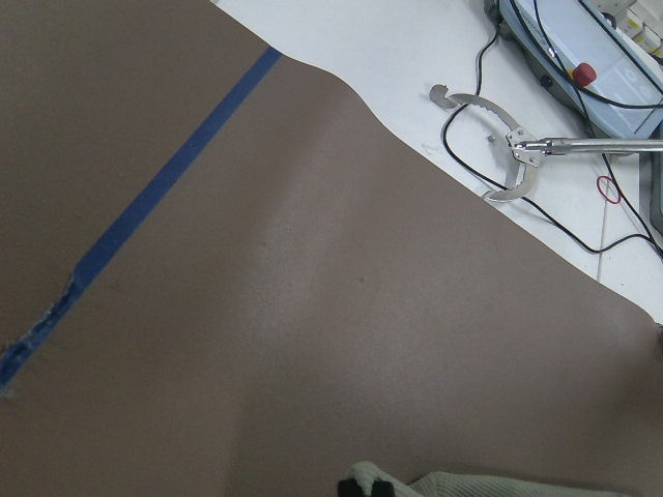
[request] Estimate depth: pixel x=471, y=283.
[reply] I'd estimate 31.7 cm.
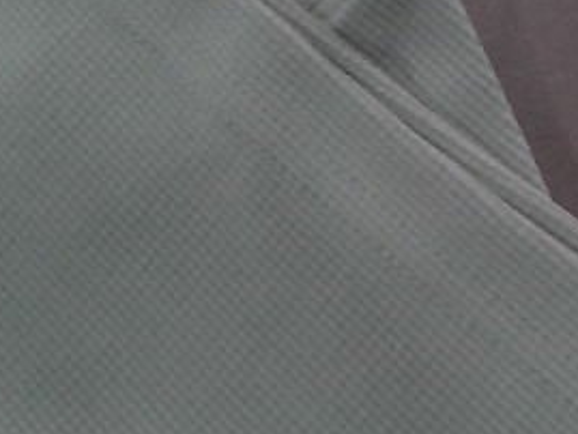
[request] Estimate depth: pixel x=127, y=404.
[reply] I'd estimate 20.0 cm.
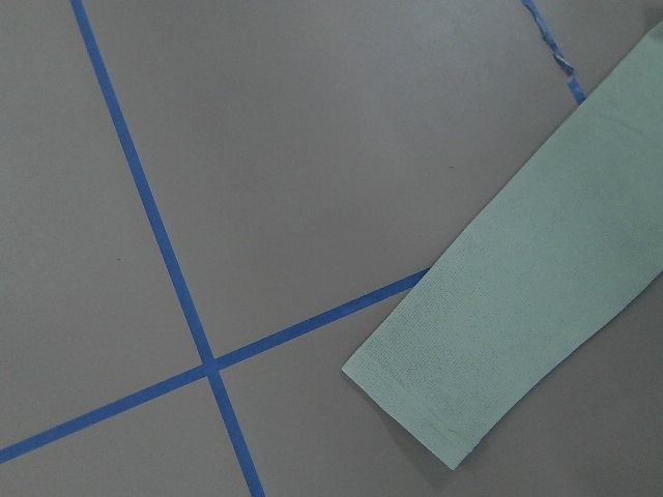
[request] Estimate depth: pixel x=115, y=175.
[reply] I'd estimate 41.8 cm.
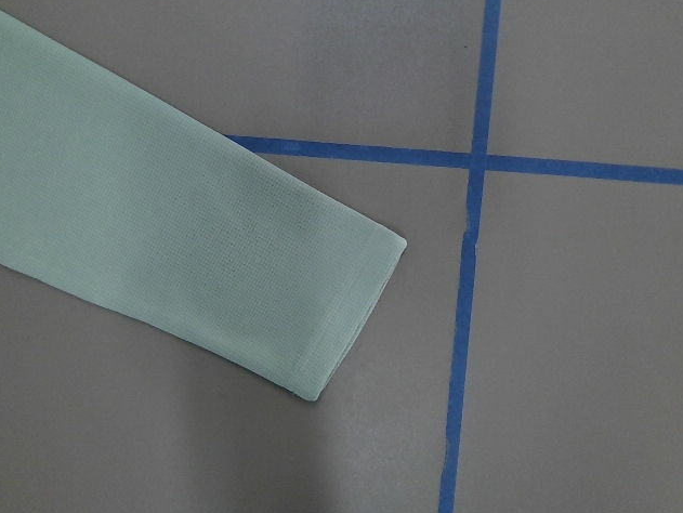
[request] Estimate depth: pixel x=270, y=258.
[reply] I'd estimate 33.2 cm.
